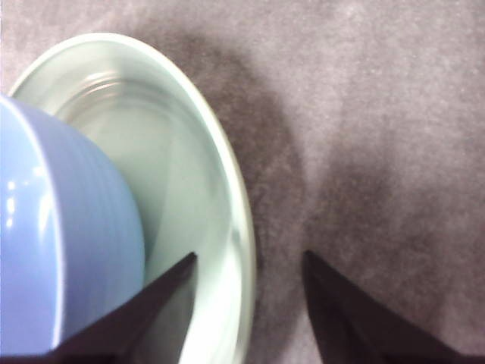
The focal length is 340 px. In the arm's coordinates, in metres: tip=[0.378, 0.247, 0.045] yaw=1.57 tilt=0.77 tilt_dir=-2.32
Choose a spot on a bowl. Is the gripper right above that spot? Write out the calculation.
Bowl: pixel (73, 254)
Going straight down, the gripper lands at: (251, 263)
Error right in the picture: about -0.029 m
Error up in the picture: about 0.005 m
Picture right, in the arm's axes = (cos(yaw), sin(yaw)) = (cos(1.57), sin(1.57)) = (0.001, 1.000)
Picture up, in the arm's axes = (-sin(yaw), cos(yaw)) = (-1.000, 0.001)
Move = error right * picture right + error up * picture up = -0.029 * (0.001, 1.000) + 0.005 * (-1.000, 0.001) = (-0.005, -0.029) m
Target = tip + move = (0.378, 0.247) + (-0.005, -0.029) = (0.373, 0.218) m
Distance to move = sqrt((-0.005)^2 + (-0.029)^2) = 0.029 m
Lined up (within 0.02 m)? 0.029 >= 0.02, so no
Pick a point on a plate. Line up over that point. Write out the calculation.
Plate: pixel (107, 83)
Going straight down, the gripper lands at: (251, 263)
Error right in the picture: about -0.087 m
Error up in the picture: about 0.085 m
Picture right, in the arm's axes = (cos(yaw), sin(yaw)) = (cos(1.57), sin(1.57)) = (0.001, 1.000)
Picture up, in the arm's axes = (-sin(yaw), cos(yaw)) = (-1.000, 0.001)
Move = error right * picture right + error up * picture up = -0.087 * (0.001, 1.000) + 0.085 * (-1.000, 0.001) = (-0.085, -0.087) m
Target = tip + move = (0.378, 0.247) + (-0.085, -0.087) = (0.293, 0.160) m
Distance to move = sqrt((-0.085)^2 + (-0.087)^2) = 0.122 m
Lined up before moving (within 0.02 m)? 0.122 >= 0.02, so no
